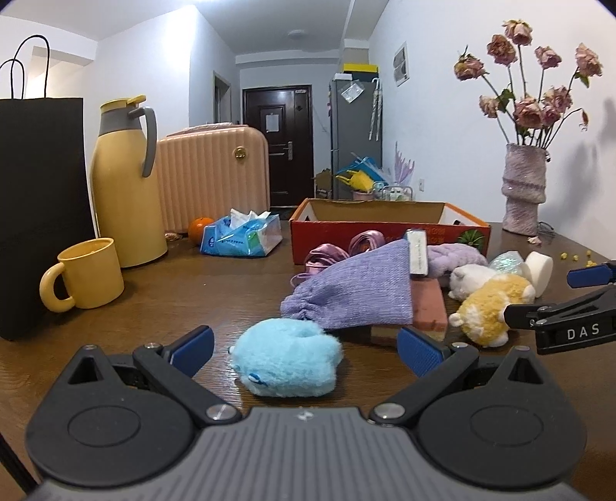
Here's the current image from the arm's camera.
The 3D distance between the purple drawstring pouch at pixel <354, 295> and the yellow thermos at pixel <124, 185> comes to 0.40 meters.
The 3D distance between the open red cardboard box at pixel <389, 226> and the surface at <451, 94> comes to 1.37 meters.
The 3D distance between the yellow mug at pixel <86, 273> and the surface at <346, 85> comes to 3.08 meters.
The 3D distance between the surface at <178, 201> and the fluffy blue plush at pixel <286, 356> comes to 0.51 meters.
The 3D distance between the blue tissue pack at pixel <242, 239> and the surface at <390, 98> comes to 2.56 meters.
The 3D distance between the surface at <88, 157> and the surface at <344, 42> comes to 3.43 meters.
